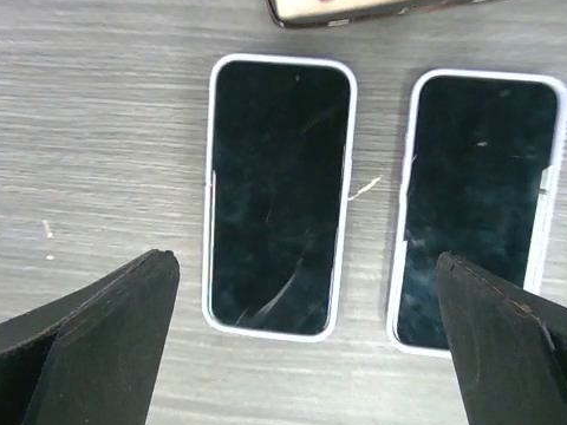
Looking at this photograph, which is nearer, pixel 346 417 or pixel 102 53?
pixel 102 53

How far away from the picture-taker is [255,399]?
0.283 metres

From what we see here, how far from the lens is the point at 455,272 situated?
13.1 cm

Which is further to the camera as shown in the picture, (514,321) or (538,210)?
(538,210)

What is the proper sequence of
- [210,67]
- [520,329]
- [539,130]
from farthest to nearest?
[210,67], [539,130], [520,329]

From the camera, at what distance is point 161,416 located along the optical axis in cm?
29.6

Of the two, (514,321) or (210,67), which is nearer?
(514,321)

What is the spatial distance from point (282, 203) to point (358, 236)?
1.79 inches

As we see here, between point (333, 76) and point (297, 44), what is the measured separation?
1.09 inches

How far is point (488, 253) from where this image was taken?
233 millimetres

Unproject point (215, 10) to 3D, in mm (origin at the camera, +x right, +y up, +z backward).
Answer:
(-35, 105, -240)

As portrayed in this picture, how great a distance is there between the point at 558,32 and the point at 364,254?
14.8 centimetres

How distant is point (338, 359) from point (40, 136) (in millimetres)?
212

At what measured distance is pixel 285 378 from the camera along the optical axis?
0.908ft

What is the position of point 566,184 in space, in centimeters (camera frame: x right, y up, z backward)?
(14.7, 1.4, -23.0)

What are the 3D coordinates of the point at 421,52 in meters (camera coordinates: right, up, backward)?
(0.069, 0.081, -0.228)

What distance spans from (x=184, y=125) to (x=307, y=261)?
99 mm

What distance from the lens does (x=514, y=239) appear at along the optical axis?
22.9 cm

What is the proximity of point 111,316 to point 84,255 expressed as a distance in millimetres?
195

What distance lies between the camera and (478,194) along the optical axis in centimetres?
22.8

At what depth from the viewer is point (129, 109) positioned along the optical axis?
0.847 feet

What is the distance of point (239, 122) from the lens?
24.0 cm

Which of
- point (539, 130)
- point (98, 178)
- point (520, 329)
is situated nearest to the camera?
point (520, 329)
